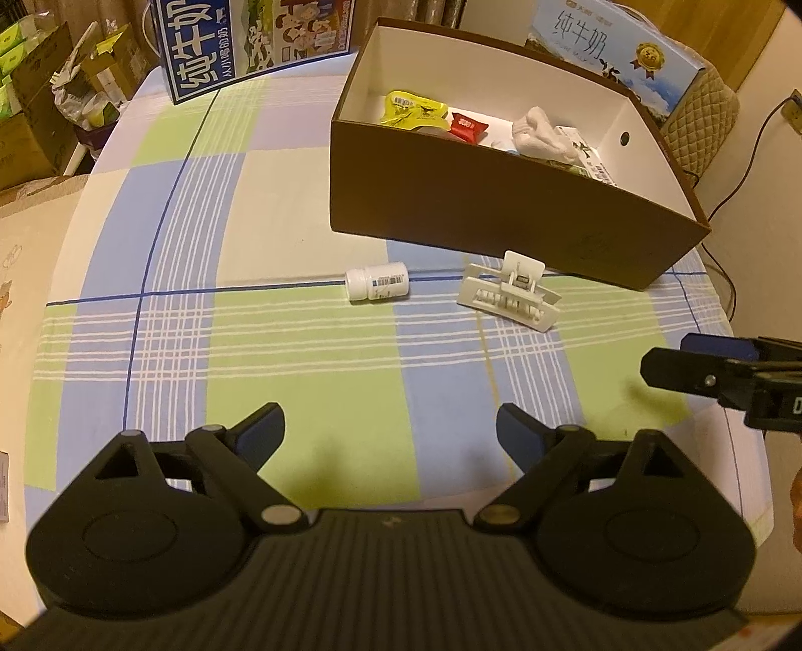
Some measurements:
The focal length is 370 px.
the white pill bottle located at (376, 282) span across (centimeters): 2.6
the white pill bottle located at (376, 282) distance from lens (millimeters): 285
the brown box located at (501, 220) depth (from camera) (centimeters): 28.8
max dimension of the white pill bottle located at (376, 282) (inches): 1.9
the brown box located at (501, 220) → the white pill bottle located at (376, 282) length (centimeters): 11.3
